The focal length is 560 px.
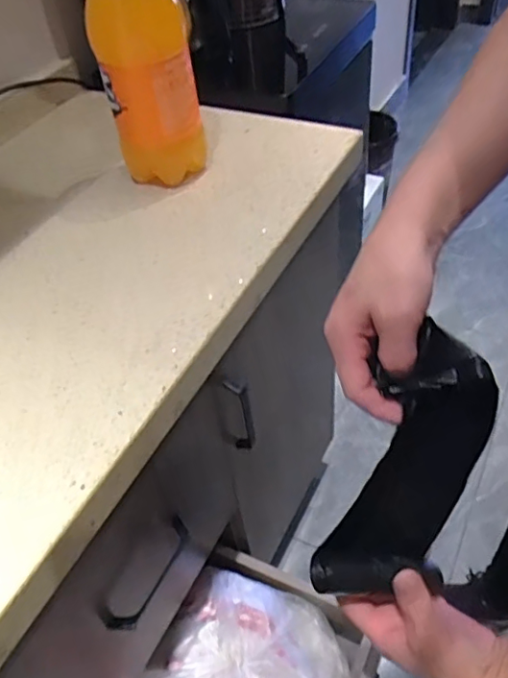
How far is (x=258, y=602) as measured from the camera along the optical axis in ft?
2.654

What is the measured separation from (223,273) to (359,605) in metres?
0.362

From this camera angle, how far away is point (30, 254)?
0.661m

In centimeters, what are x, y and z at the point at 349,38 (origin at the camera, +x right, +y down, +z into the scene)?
(17.0, -51.4, 104.8)

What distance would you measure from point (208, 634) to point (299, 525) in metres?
0.480

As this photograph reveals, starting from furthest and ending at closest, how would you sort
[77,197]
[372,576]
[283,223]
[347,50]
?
[347,50], [77,197], [283,223], [372,576]

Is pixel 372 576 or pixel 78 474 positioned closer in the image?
pixel 372 576

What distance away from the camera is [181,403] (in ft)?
1.743

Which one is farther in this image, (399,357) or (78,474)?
(78,474)

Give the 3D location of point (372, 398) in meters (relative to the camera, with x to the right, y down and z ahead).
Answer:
(0.075, 0.039, 0.345)

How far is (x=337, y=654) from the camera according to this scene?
32.19 inches

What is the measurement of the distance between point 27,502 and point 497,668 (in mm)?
366

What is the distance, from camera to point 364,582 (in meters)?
0.373

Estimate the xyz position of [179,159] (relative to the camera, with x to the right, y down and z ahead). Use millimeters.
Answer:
(-90, -214, 729)

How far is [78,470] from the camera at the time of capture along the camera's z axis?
1.467ft

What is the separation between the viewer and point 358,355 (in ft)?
1.119

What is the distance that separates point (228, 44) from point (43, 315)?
2.140ft

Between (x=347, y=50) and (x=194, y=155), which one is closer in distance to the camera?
(x=194, y=155)

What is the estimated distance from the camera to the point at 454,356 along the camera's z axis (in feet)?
1.100

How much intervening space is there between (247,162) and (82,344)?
0.369 m

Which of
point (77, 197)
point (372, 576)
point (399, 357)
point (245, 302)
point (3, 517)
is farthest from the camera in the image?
point (77, 197)

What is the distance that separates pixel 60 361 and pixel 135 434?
0.120 m

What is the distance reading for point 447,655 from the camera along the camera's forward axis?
34.4 cm
